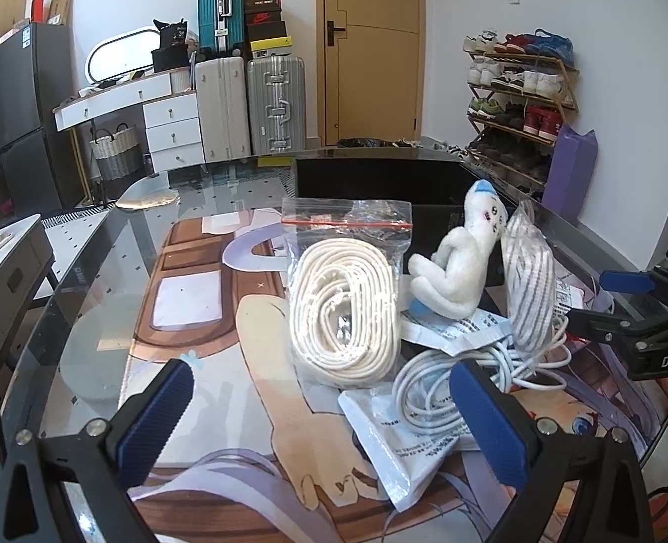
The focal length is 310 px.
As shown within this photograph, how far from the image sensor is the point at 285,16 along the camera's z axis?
64.39 inches

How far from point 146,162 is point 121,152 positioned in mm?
221

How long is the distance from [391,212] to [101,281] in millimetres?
276

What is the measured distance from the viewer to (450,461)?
126 millimetres

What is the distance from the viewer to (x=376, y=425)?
0.439 feet

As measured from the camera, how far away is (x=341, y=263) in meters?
0.17

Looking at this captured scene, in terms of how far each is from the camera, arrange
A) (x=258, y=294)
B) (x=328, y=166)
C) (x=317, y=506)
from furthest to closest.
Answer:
(x=328, y=166)
(x=258, y=294)
(x=317, y=506)

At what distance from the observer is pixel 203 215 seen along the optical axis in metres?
0.35

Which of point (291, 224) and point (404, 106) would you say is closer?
point (291, 224)

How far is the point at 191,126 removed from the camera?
1550mm

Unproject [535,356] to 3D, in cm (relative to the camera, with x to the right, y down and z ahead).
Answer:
(10.8, 4.5, 13.3)

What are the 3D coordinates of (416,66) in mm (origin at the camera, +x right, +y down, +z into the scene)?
(717, -1743, 2119)

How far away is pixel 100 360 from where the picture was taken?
6.52 inches

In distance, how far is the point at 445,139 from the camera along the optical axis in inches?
87.40

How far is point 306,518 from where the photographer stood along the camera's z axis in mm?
104

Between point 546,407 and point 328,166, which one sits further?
point 328,166

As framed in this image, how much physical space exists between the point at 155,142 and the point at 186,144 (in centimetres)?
20.6

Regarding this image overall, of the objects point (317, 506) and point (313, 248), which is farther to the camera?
point (313, 248)

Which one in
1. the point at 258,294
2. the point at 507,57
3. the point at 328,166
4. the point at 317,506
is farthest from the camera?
the point at 507,57

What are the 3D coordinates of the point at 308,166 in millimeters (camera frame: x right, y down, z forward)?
(-22, -92, 257)

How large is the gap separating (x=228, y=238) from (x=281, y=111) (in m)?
1.65

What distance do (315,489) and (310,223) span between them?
0.14 metres

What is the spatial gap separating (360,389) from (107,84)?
2153mm
